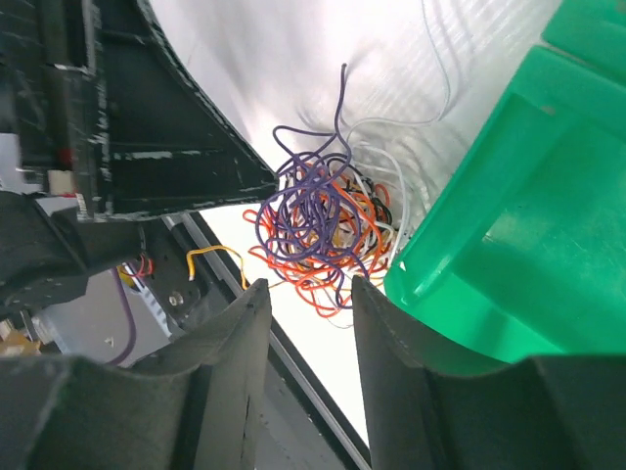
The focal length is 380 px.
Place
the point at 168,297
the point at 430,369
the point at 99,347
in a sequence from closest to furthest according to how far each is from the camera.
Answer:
the point at 430,369
the point at 168,297
the point at 99,347

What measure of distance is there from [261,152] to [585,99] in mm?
186

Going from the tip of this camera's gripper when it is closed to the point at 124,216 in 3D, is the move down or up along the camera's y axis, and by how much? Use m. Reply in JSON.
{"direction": "up", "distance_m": 0.027}

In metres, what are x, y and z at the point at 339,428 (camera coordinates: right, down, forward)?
(0.025, 0.151, 0.309)

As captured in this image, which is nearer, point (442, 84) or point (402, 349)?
point (402, 349)

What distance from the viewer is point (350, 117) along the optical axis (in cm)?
21.2

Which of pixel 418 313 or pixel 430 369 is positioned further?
pixel 418 313

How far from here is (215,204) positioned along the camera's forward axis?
0.548ft

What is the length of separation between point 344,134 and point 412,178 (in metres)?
0.047

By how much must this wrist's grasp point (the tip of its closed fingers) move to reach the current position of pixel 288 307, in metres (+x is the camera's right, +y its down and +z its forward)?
(-0.015, 0.033, 0.146)

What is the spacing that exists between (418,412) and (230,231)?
0.857 ft

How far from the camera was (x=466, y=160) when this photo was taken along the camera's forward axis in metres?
0.154

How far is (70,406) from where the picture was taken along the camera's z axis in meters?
0.034

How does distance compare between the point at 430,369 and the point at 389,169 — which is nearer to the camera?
the point at 430,369

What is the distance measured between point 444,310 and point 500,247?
0.043m

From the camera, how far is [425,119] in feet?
0.622

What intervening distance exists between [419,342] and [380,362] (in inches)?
0.40

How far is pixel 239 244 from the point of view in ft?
0.991

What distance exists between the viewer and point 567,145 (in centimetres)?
15.4

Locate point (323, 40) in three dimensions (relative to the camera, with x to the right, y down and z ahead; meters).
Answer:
(0.008, -0.110, 0.205)

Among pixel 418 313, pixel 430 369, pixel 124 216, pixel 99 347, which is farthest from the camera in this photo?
pixel 99 347

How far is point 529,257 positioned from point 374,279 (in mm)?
84

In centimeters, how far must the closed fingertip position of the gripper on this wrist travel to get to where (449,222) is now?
6.8

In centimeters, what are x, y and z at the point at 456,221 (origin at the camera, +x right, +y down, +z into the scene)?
(6.2, -0.9, 15.9)

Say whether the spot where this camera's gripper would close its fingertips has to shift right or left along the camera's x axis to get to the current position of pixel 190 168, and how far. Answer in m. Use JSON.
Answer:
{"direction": "left", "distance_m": 0.048}

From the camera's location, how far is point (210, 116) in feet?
0.508

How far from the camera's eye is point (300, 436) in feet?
1.111
